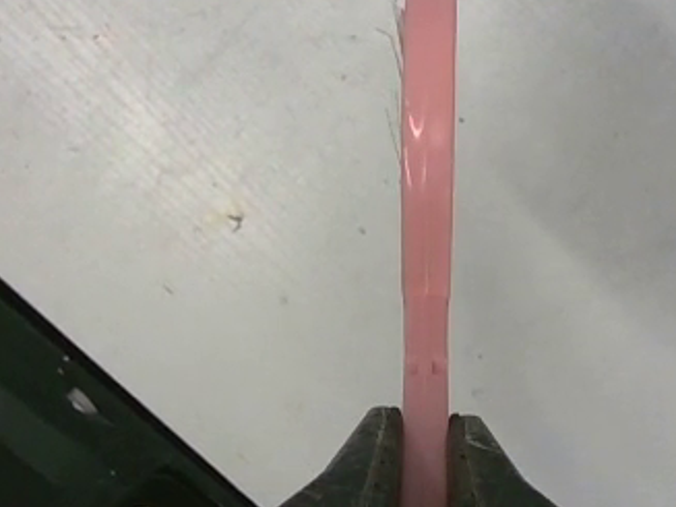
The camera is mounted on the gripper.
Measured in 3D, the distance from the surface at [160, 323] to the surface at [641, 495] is 10.6 in.
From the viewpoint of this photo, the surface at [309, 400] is 16.7 in away.
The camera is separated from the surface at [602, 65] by 14.7 in.
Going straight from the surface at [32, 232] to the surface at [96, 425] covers 4.1 in.
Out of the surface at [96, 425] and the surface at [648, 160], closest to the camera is the surface at [648, 160].
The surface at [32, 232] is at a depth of 16.5 in.
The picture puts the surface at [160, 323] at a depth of 16.7 in.
